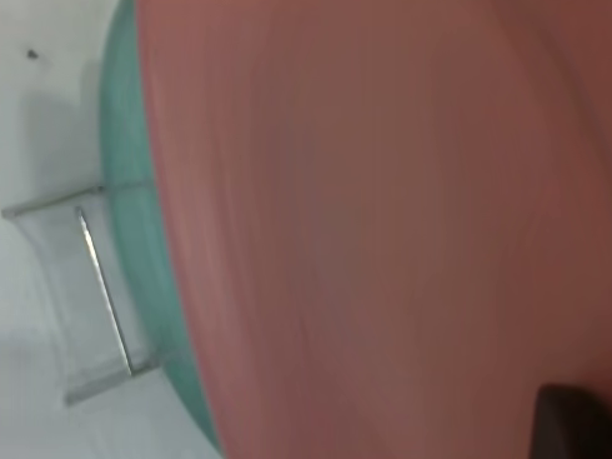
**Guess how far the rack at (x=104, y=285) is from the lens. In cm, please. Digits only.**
34.8

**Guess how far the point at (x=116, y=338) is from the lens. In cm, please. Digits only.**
34.8

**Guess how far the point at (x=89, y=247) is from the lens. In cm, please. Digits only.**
34.8

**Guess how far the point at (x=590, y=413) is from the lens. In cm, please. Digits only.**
11.1

